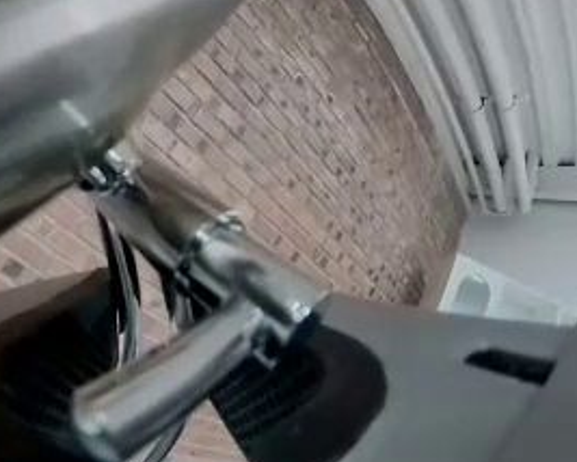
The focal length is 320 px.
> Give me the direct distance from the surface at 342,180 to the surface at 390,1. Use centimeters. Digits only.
79.8
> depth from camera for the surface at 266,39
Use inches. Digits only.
36.8
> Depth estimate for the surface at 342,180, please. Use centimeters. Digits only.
134.5
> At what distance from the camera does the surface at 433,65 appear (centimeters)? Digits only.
154.3
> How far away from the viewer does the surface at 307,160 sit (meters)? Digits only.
1.170
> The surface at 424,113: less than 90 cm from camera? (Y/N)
N
